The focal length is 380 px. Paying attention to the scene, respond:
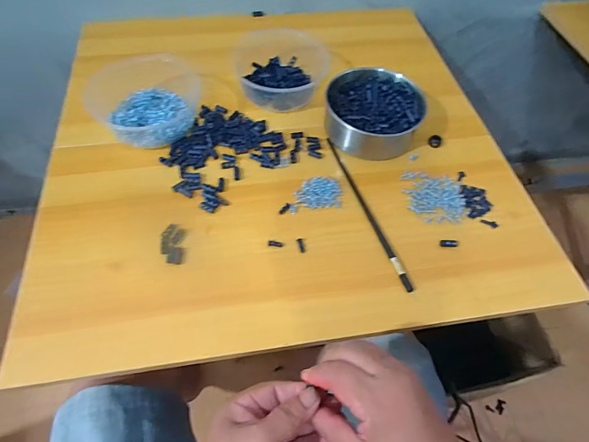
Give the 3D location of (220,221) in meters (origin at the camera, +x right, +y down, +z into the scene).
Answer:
(-0.085, 0.000, 0.430)

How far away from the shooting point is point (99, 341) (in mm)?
345

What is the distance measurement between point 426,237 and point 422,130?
171mm

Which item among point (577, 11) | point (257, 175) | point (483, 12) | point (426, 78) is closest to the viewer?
point (257, 175)

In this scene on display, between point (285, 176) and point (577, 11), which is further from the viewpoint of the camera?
point (577, 11)

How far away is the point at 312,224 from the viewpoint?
1.420 feet

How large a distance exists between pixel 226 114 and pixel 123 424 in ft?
1.26

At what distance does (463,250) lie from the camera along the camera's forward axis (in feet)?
1.40

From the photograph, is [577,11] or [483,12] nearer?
[577,11]

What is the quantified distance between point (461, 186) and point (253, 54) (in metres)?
0.35

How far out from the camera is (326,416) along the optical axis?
0.913 ft

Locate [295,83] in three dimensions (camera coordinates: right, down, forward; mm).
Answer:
(2, -203, 557)

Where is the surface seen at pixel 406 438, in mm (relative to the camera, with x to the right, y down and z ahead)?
(70, 136, 238)

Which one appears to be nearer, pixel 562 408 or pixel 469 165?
pixel 469 165

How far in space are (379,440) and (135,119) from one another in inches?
17.60

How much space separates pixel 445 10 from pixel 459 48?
0.325 ft

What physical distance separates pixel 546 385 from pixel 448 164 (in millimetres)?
588

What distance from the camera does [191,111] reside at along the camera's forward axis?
1.668 ft

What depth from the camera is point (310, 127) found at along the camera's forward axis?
0.51 meters

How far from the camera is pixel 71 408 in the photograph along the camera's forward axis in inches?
14.40

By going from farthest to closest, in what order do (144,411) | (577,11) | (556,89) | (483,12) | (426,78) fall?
(556,89) → (483,12) → (577,11) → (426,78) → (144,411)

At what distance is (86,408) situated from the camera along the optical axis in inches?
14.27

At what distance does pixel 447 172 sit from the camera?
0.49m
